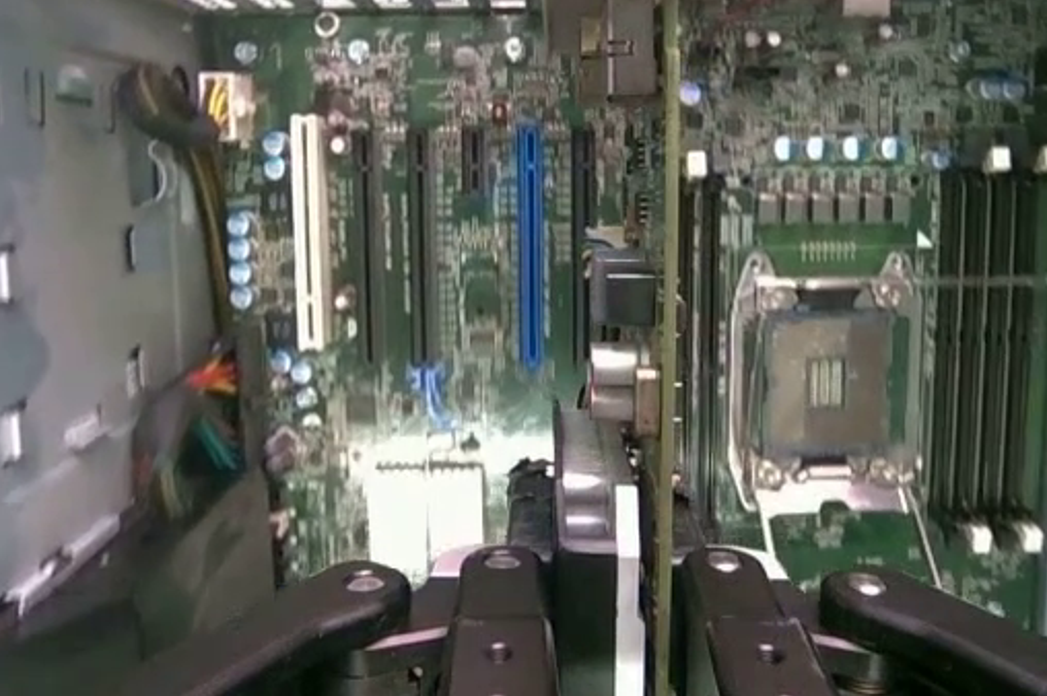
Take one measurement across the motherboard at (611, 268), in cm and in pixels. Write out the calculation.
Real size: about 31.1 cm
Edge pixels: (229, 254), (1037, 284)
Size in pixels = sqrt((1037 - 229)^2 + (284 - 254)^2) = 809 px
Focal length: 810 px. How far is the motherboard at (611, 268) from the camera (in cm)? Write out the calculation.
Depth = focal length * real size / size in pixels = 810 * 31.1 / 809 = 31.1 cm
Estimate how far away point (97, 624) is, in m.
0.19
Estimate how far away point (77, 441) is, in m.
0.22
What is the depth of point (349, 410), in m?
0.31
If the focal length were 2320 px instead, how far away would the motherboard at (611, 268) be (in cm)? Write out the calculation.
Depth = focal length * real size / size in pixels = 2320 * 31.1 / 809 = 89.2 cm
